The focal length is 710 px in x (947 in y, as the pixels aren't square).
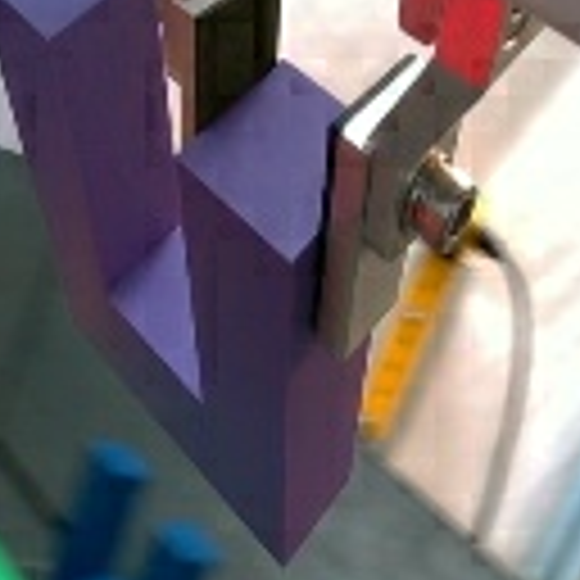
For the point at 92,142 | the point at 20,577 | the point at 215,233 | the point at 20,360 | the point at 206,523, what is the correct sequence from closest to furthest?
the point at 215,233 < the point at 92,142 < the point at 20,577 < the point at 206,523 < the point at 20,360

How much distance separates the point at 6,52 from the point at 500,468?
555 millimetres

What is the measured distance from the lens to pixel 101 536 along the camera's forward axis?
1.455ft

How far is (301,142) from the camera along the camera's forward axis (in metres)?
0.14

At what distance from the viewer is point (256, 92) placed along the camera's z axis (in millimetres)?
143

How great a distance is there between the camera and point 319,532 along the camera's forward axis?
1.740 ft

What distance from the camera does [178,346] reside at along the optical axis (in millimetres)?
193

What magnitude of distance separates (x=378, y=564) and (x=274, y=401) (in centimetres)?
39.7

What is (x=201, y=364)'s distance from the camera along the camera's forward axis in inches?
6.53

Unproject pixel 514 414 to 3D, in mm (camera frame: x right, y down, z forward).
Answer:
(198, 84, 639)

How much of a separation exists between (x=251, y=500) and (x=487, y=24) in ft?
0.37

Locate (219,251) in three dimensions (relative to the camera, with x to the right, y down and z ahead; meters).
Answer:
(-0.014, -0.005, 0.138)

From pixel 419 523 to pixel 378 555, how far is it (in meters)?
0.04

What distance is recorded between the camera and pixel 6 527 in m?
0.52

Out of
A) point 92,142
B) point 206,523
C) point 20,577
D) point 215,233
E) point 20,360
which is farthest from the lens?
point 20,360

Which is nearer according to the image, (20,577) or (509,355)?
(20,577)

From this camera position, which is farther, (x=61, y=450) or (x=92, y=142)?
(x=61, y=450)

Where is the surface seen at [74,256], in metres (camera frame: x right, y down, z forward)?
(-0.061, -0.007, 0.200)

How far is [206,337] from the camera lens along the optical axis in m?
0.16

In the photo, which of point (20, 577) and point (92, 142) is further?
point (20, 577)

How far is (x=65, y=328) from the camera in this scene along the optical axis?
24.86 inches

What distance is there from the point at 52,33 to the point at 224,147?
47 millimetres

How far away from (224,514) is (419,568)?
0.489 feet
